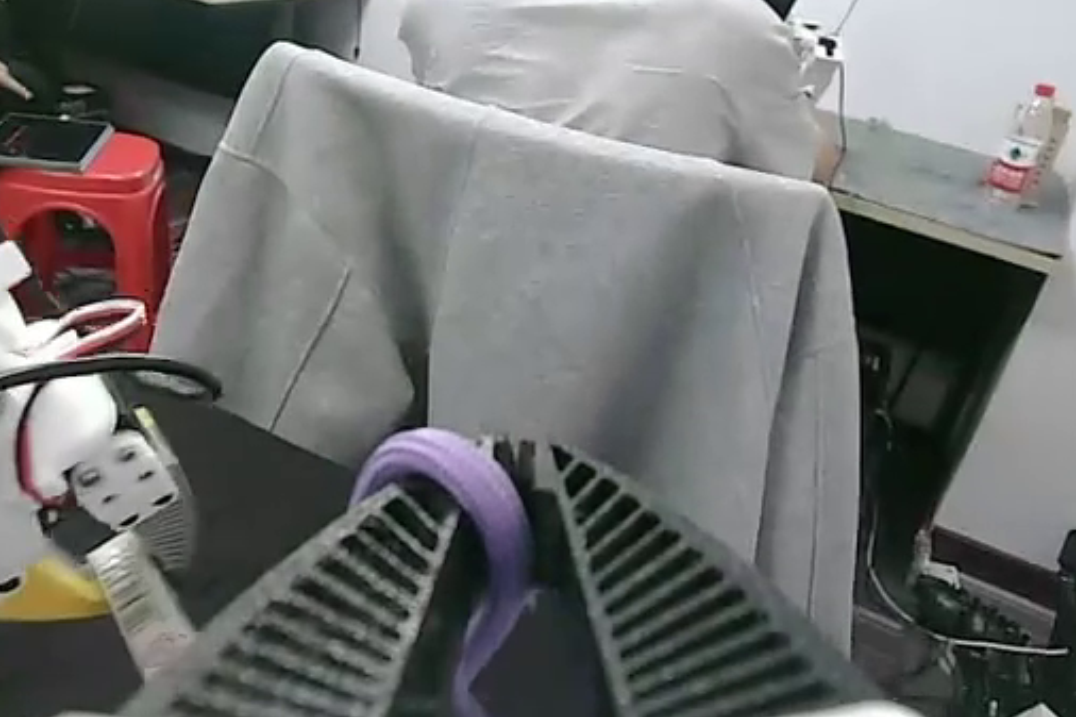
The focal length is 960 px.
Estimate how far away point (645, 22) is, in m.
0.946
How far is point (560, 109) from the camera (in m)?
0.927
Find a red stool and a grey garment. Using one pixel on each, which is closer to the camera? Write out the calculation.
Red stool: pixel (122, 190), depth: about 178.4 cm
Grey garment: pixel (409, 254), depth: about 79.6 cm
Compare the depths: 79.6 < 178.4
Answer: grey garment
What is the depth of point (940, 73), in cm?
180.4
